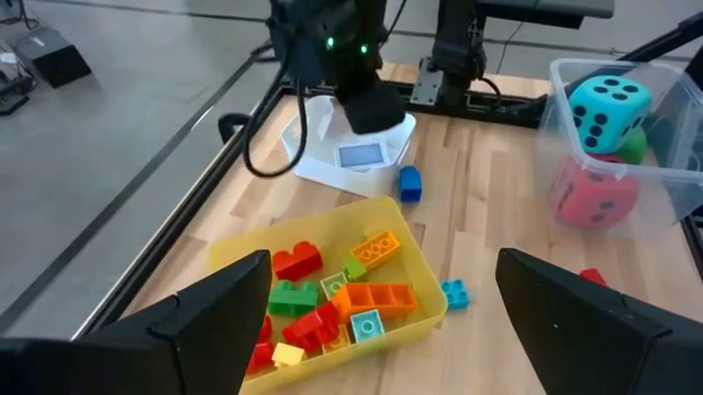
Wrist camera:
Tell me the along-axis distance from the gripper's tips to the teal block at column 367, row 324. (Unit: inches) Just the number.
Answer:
9.1
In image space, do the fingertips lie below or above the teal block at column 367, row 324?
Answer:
above
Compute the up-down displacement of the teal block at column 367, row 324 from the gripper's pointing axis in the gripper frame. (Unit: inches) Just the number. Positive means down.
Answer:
+8.3
